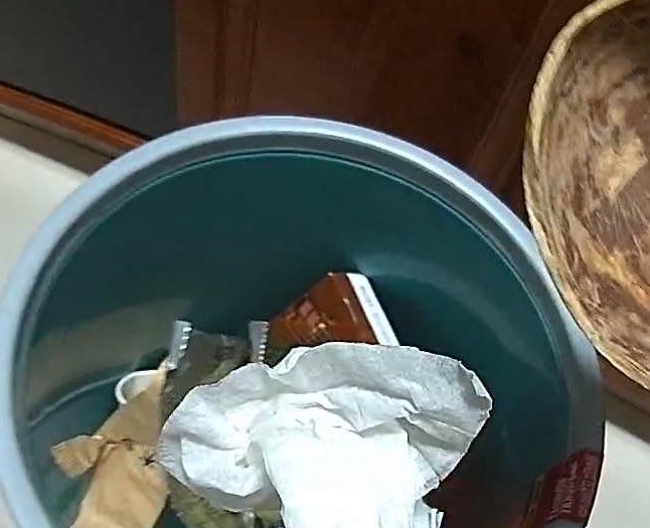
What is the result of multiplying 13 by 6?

78

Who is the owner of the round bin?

The photo does not reveal who owns the bin.

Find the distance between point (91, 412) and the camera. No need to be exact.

27 cm

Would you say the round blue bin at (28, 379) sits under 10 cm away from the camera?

no

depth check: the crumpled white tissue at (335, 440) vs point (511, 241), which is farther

point (511, 241)

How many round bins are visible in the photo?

There is one round bin visible.

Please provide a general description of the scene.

A round bin with a teal interior and a pale blue rim holds discarded items, including crumpled white paper, wrappers and a brown box-like item. A round, shallow object with a mottled brown surface is partly visible at the right, and there is a dark reddish-brown surface behind the bin.

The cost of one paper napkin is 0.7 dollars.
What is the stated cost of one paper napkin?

0.7 dollars

